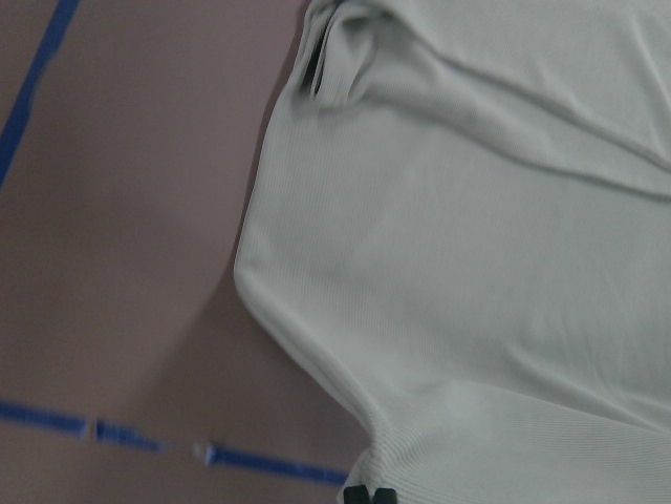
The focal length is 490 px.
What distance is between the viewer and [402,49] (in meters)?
0.373

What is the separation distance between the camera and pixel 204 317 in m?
0.321

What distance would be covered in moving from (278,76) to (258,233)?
0.361ft

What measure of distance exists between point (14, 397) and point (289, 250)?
187 mm

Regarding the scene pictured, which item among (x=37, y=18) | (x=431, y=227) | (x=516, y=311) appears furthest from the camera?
(x=516, y=311)

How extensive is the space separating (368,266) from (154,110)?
0.178m

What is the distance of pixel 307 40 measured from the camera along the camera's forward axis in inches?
13.65

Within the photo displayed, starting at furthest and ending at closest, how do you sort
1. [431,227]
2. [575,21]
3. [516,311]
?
[575,21], [516,311], [431,227]

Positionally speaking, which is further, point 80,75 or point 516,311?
point 516,311

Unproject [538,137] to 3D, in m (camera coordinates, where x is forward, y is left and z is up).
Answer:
(0.420, -0.174, 0.101)

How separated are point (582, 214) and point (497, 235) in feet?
0.327

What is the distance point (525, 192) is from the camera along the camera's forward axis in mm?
412

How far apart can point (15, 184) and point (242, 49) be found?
6.45 inches

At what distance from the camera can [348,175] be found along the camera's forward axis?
357 millimetres

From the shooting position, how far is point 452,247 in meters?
0.380

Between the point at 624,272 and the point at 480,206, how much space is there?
178mm

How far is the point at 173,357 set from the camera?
314 mm

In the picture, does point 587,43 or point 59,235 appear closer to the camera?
point 59,235

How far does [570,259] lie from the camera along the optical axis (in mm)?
430

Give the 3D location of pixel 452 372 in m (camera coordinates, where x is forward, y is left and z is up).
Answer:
(0.387, -0.092, -0.093)

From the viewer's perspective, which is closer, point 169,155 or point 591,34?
point 169,155

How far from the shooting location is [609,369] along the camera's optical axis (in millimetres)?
453

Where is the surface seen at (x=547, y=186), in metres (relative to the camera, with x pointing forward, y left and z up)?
(0.423, -0.184, 0.059)
